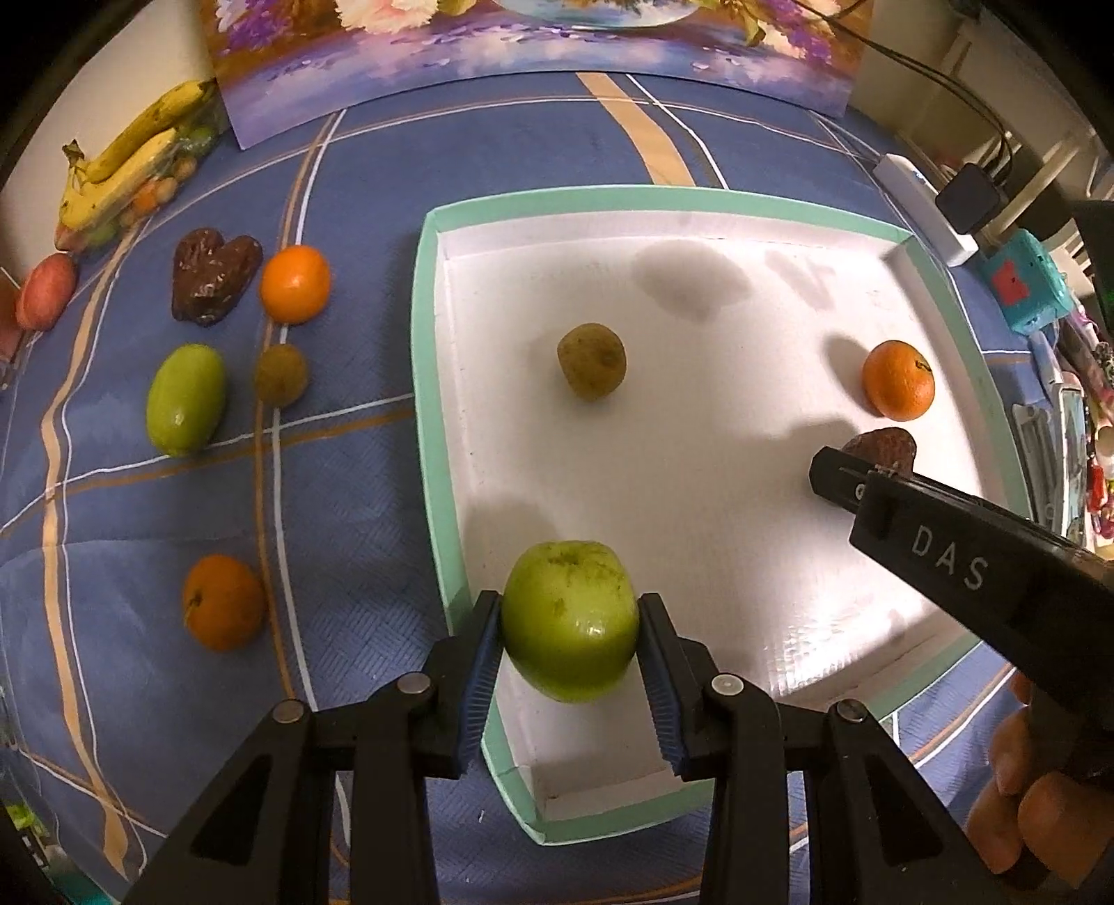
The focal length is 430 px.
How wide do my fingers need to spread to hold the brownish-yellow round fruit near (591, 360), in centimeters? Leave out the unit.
2.3
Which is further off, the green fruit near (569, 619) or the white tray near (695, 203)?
white tray
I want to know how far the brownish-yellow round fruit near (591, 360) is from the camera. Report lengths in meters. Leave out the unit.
0.136
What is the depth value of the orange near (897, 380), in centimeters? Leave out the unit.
13.9
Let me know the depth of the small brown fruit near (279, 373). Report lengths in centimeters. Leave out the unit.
13.3
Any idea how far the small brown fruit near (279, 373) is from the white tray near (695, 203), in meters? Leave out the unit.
0.193
